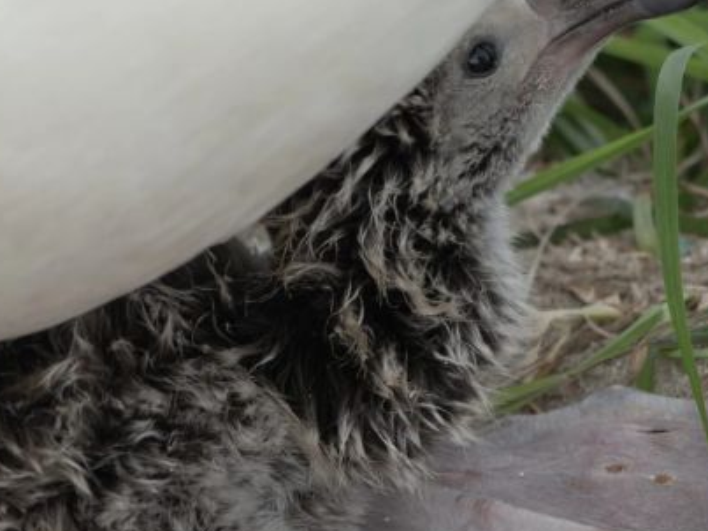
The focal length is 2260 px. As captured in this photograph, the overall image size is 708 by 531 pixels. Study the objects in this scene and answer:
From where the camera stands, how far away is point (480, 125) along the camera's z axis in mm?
3674

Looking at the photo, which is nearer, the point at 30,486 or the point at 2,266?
the point at 2,266

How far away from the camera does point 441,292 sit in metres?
3.64

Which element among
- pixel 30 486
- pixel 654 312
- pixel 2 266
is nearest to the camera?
pixel 2 266

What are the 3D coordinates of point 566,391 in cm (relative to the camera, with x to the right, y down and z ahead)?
(40, 24, 429)

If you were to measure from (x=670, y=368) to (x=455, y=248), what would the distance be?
2.24 feet

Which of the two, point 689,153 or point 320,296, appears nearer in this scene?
point 320,296

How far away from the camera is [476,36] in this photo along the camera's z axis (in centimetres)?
367

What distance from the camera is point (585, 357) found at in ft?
13.8

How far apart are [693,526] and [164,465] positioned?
85cm

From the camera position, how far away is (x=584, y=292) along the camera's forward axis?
444cm

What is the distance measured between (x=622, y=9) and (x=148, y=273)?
1.12 m

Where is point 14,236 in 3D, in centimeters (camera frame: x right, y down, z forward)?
(-42, -4, 276)

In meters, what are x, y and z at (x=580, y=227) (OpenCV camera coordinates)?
(0.47, -0.08, 4.75)

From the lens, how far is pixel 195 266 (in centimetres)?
355

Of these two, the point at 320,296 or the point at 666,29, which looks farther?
the point at 666,29

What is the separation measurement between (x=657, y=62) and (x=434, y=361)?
1.24 m

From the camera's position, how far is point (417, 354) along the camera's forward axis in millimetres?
3623

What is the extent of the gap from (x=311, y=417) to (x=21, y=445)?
0.49 meters

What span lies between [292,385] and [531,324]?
0.47 m

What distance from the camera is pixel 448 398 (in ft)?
12.1

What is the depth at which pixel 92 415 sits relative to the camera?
3.42 m

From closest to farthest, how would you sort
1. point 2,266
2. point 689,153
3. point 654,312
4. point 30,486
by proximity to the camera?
point 2,266 < point 30,486 < point 654,312 < point 689,153
